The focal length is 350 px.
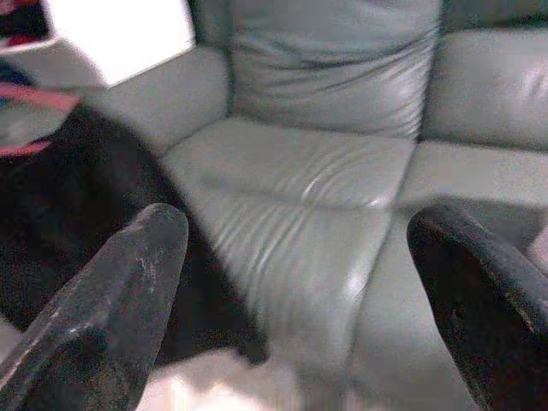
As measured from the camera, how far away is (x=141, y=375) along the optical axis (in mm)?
71

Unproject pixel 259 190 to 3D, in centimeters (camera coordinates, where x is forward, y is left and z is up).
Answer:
(70.0, 3.4, 2.9)

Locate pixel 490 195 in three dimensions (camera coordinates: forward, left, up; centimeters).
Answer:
(60.8, -37.3, 1.6)

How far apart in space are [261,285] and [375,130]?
1.645ft

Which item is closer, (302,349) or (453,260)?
(453,260)

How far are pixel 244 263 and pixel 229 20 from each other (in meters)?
0.69

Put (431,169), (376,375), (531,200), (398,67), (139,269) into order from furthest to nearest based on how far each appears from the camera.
(398,67)
(431,169)
(531,200)
(376,375)
(139,269)

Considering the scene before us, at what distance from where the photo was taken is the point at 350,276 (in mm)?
501

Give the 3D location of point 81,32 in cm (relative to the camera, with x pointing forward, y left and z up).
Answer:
(70.1, 39.3, 34.7)

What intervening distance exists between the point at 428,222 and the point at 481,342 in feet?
0.11

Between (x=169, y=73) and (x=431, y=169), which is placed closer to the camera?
(x=431, y=169)

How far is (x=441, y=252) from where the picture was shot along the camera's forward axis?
0.276ft

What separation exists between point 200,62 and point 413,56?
21.52 inches

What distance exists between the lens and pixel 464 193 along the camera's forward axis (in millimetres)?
621

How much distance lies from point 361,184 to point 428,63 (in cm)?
36.2

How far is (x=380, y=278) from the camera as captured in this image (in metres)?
0.49

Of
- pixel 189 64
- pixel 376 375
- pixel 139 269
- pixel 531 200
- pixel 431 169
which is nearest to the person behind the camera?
pixel 139 269

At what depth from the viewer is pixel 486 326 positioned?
6.7 centimetres

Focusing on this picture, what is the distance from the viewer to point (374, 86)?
32.11 inches

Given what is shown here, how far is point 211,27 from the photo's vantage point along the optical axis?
0.98 meters

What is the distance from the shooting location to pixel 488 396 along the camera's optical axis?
0.218 ft

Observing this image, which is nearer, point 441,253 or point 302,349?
point 441,253

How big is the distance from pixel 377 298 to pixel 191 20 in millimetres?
900
